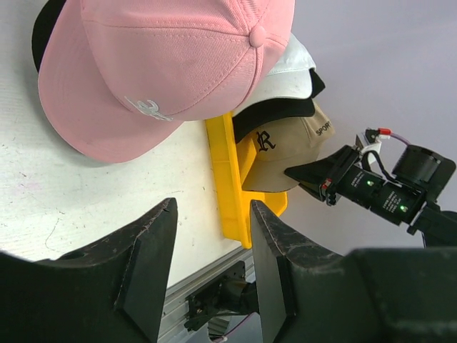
> If two balls were rolled at equal speed straight from the camera, one to the pink hat located at (131, 68) and one to the tan hat located at (288, 142), which object would be hit first, the tan hat located at (288, 142) or the pink hat located at (131, 68)?
The pink hat
> Which of the pink hat located at (131, 68) or the tan hat located at (288, 142) leaves more empty space between itself and the top of the image?
The tan hat
> Which of the pink hat located at (131, 68) or the tan hat located at (288, 142) could be slid left, as the camera sees it, without getting any closer to the other?
The pink hat
> If you rotated the image a full 360 degrees, which side of the tan hat located at (288, 142) would the pink hat located at (131, 68) be on, right or left?
Left
